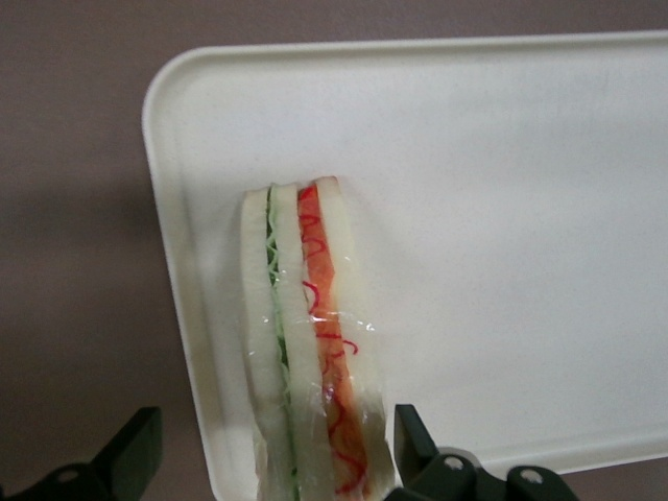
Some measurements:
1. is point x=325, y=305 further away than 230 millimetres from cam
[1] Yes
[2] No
[2] No
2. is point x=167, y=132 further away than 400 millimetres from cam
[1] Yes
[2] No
[2] No
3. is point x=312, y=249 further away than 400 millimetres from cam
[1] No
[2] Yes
[1] No
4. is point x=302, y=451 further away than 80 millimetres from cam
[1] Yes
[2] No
[1] Yes
